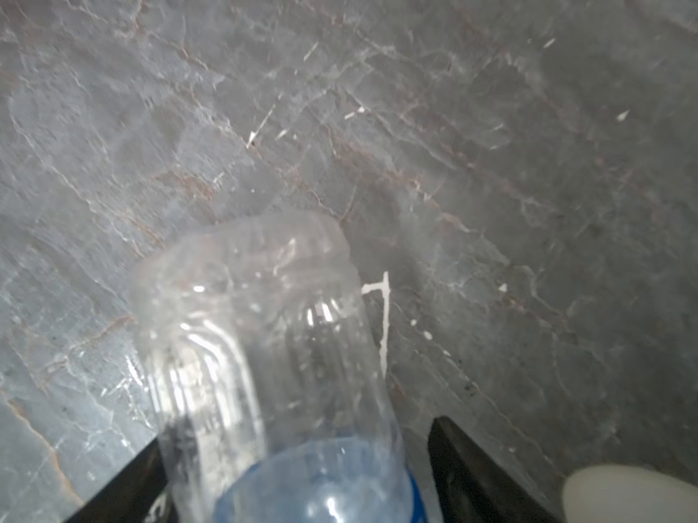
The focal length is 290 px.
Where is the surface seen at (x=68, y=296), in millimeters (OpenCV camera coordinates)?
(-117, 14, 108)

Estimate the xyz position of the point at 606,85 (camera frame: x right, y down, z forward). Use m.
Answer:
(0.100, -0.065, 0.131)

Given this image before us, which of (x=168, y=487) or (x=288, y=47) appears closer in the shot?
(x=168, y=487)

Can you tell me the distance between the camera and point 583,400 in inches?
4.99

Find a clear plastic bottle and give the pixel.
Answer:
(266, 361)

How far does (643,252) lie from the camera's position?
5.13 inches

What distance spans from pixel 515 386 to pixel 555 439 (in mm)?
24

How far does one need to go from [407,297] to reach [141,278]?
0.108 metres

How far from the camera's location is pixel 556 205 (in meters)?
0.128

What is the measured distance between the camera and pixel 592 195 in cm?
12.9

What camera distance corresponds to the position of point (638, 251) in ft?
0.427

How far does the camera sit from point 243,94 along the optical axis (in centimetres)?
11.7

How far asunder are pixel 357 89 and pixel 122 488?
139 mm

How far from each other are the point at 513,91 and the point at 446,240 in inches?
2.46

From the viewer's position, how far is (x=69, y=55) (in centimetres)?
11.1

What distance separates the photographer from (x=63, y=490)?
0.106 meters

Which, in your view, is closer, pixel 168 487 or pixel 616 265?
pixel 168 487
